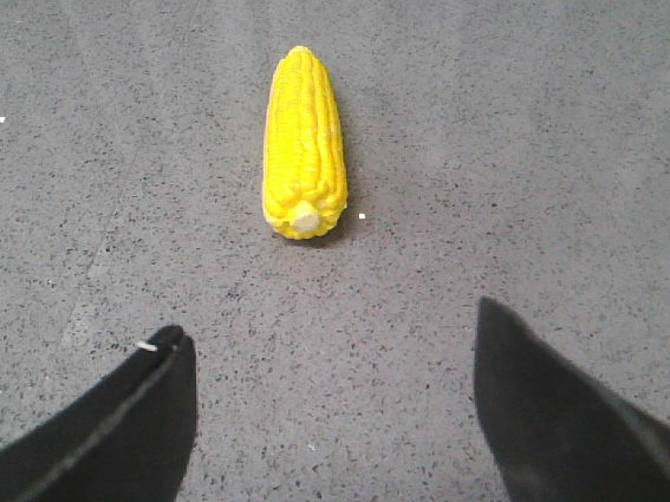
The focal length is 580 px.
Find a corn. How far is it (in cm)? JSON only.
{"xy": [303, 171], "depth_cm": 31.8}
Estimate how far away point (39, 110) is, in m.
0.43
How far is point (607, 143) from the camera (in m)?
0.40
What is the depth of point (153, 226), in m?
0.35
